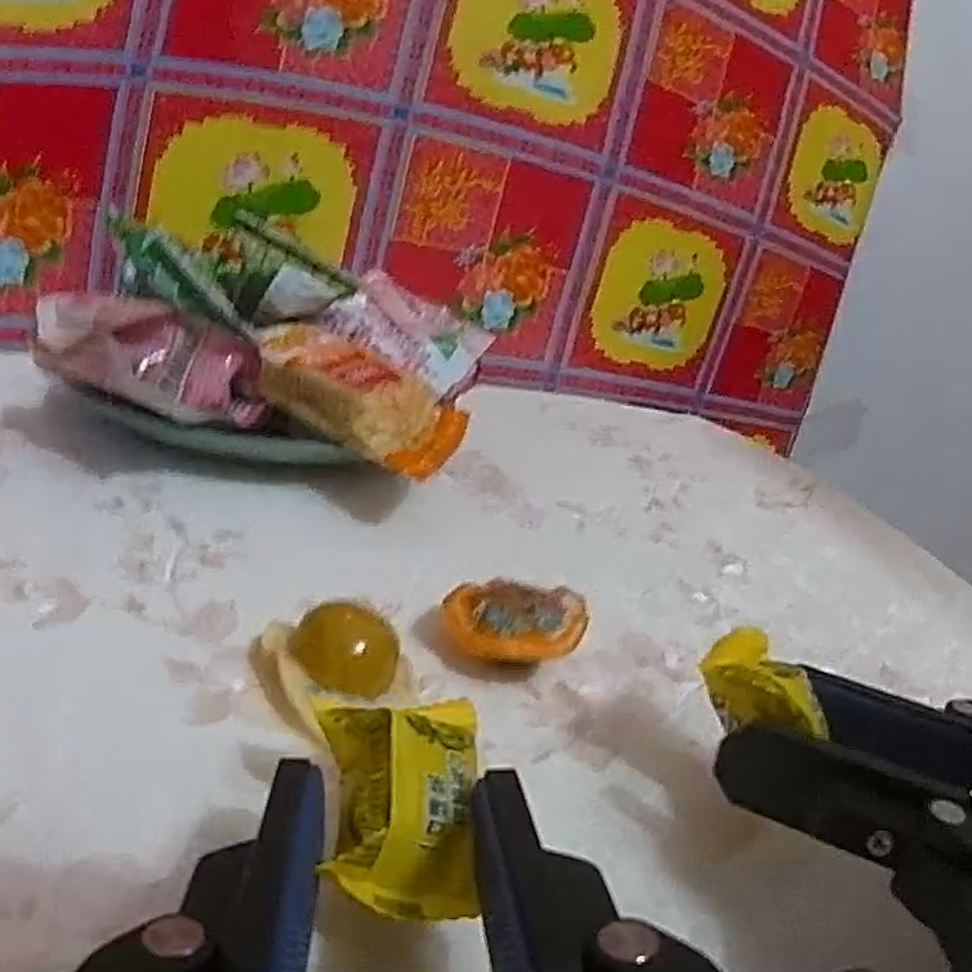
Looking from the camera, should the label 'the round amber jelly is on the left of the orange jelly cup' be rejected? No.
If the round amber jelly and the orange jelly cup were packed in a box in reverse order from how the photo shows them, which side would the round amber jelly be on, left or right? Right.
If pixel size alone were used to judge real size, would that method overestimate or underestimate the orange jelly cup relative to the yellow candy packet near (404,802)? Underestimate.
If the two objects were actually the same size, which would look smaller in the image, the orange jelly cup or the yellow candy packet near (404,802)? The orange jelly cup.
